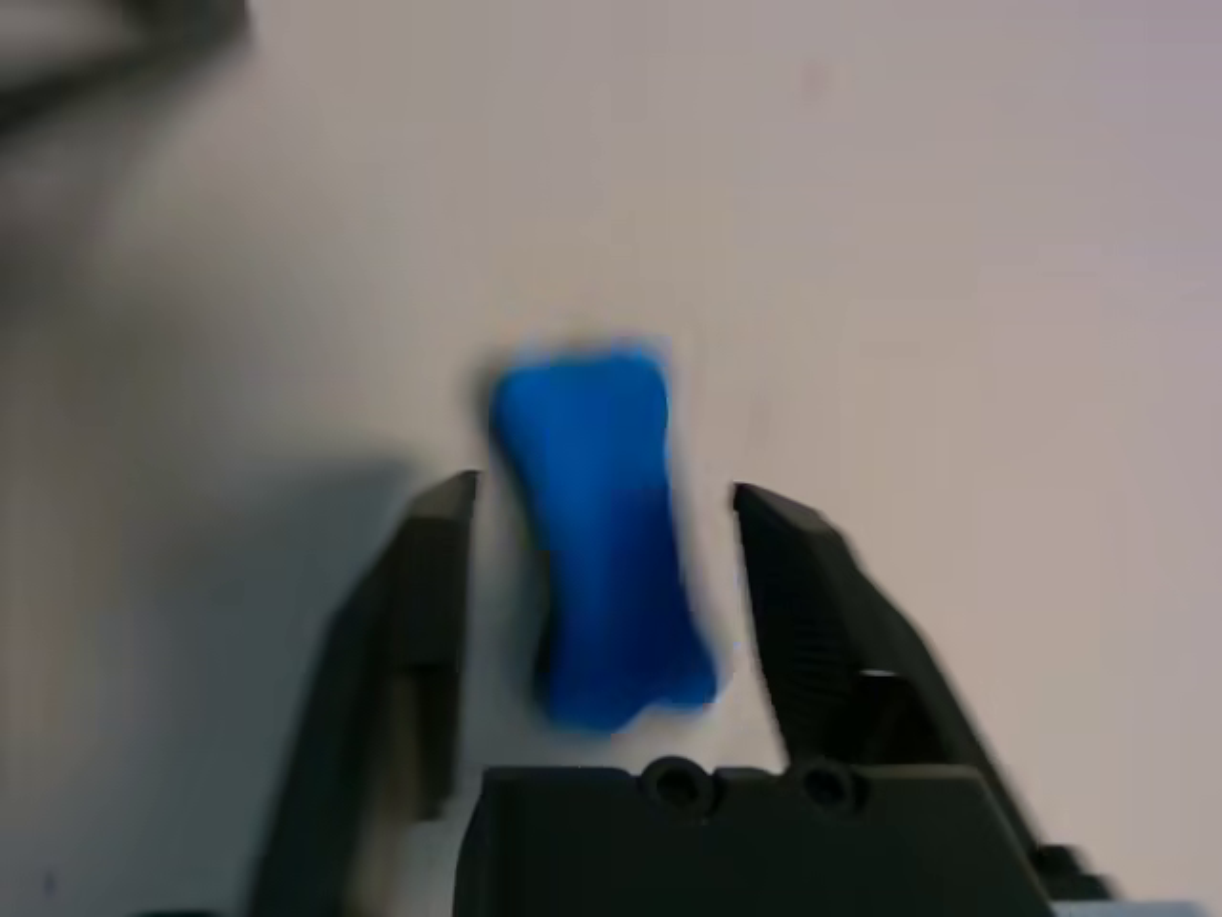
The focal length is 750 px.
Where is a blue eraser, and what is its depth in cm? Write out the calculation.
Location: (600, 537)
Edges: (570, 355), (631, 718)
Size in pixels = √((631 − 570)² + (718 − 355)²) = 368 px
Actual size ≈ 7.9 cm
Depth = focal length × actual size / size in pixels = 750 × 7.9 / 368 = 16.1 cm
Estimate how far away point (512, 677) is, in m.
0.166
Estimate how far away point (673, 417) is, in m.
0.172
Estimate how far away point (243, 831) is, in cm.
15.6
